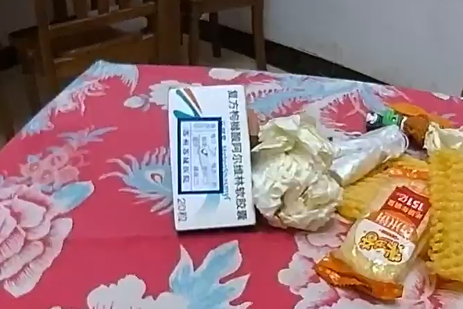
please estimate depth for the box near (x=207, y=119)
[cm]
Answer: 26.4 cm
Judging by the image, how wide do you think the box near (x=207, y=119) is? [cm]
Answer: 4.9 cm
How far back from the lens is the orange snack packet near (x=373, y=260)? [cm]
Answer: 23.2 cm
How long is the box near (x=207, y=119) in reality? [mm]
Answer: 90 mm
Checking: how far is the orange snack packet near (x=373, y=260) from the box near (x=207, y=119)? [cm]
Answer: 13.2 cm
